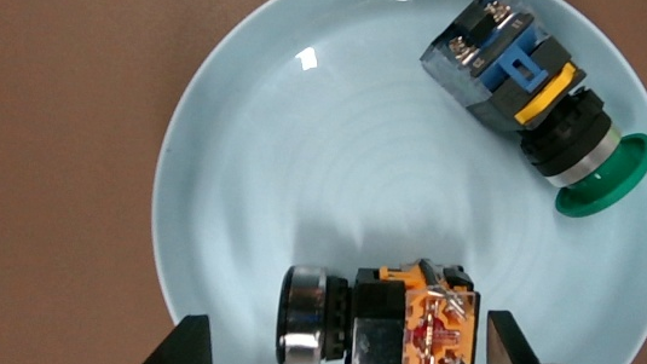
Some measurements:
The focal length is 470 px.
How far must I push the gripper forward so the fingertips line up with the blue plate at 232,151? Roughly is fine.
I'd say 19 mm.
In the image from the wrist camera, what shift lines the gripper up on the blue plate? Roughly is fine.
Shift 46 mm to the left and 58 mm up.
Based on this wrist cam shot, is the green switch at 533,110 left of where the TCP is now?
No
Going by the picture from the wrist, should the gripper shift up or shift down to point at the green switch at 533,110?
Shift up, then it points at the green switch at 533,110.
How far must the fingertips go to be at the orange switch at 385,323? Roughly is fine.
Distance is 21 mm.
